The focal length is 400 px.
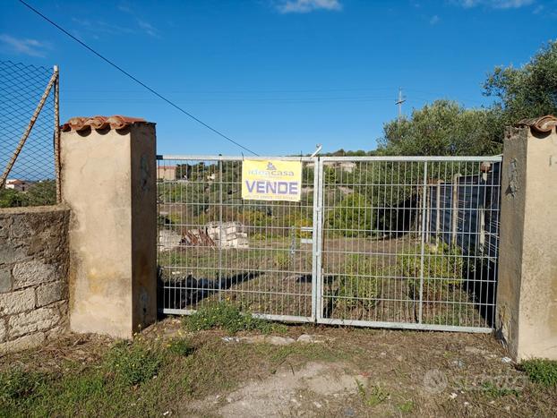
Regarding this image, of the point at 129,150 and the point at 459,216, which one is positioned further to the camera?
the point at 459,216

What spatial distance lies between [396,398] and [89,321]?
375 cm

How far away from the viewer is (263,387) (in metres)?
3.97

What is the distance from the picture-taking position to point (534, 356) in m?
4.34

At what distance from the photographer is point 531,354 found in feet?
14.3

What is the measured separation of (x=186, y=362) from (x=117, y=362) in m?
0.70

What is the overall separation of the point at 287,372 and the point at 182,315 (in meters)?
2.17

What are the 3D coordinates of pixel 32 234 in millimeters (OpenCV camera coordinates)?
(-2833, 289, 4637)

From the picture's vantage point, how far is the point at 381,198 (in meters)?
8.23

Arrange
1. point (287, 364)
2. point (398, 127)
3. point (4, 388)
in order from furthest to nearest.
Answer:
point (398, 127), point (287, 364), point (4, 388)

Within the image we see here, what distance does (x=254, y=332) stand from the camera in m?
5.30

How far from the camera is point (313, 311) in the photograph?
5422mm

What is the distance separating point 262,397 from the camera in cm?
379

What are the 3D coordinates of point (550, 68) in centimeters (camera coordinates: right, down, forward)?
(710, -367, 1051)

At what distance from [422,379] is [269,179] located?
296 centimetres

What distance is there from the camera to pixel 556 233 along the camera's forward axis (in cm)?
427

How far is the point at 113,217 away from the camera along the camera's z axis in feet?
16.3

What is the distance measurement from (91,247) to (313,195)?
2.90m

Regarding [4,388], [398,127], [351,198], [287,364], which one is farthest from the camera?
[398,127]

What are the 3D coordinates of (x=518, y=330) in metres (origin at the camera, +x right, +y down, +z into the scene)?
(2.61, 1.33, 4.39)

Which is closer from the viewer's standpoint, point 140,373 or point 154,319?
point 140,373

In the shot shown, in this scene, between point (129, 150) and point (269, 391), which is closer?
point (269, 391)

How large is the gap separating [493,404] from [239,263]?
6.15 meters
